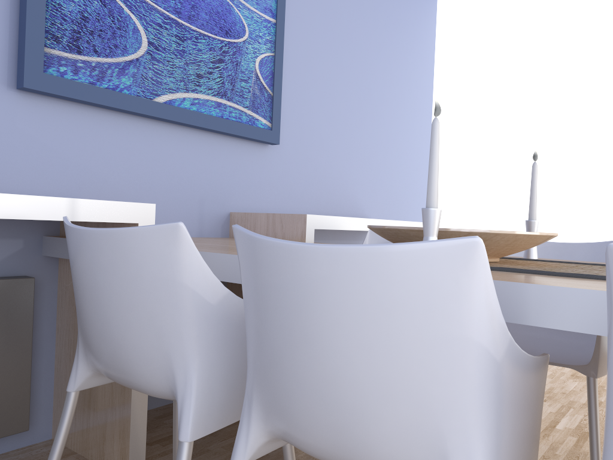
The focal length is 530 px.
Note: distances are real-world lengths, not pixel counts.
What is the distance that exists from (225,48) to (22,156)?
3.31 feet

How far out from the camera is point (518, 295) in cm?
86

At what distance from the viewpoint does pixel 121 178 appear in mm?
2058

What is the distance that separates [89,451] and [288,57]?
6.75 ft

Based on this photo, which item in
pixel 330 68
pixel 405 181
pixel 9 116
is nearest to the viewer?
pixel 9 116

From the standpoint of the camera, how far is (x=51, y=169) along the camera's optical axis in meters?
1.84

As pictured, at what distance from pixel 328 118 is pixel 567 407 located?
76.7 inches

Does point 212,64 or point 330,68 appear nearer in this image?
point 212,64

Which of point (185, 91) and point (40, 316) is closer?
point (40, 316)

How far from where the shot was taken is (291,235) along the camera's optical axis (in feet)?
7.52

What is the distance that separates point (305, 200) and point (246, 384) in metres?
2.07

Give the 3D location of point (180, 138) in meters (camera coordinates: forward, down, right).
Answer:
(2.27, -0.39, -0.54)

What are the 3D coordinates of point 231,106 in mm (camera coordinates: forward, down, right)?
(2408, -561, -341)

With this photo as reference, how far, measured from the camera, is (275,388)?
33.9 inches

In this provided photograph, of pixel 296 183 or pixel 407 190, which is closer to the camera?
pixel 296 183

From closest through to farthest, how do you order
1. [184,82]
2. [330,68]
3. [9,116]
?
[9,116] → [184,82] → [330,68]

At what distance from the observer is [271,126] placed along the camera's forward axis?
103 inches

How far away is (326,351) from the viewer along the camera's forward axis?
76 centimetres

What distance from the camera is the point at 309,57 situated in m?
2.95

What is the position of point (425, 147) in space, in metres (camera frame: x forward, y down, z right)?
(4.18, -0.65, 0.94)

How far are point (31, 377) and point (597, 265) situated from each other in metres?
1.82

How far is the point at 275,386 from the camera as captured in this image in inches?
33.8

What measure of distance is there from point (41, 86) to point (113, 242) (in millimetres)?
961
